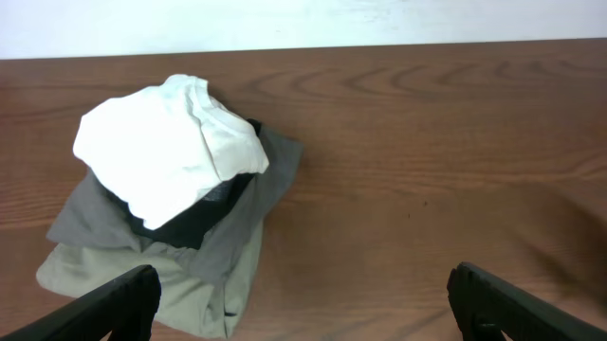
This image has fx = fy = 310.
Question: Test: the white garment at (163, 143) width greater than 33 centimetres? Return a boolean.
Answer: false

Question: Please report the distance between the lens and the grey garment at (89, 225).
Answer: 41.0 centimetres

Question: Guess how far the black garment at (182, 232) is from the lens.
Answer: 38.4 centimetres

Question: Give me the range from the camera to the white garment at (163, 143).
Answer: 37.6 centimetres

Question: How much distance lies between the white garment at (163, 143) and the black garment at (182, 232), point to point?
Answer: 11.3 centimetres

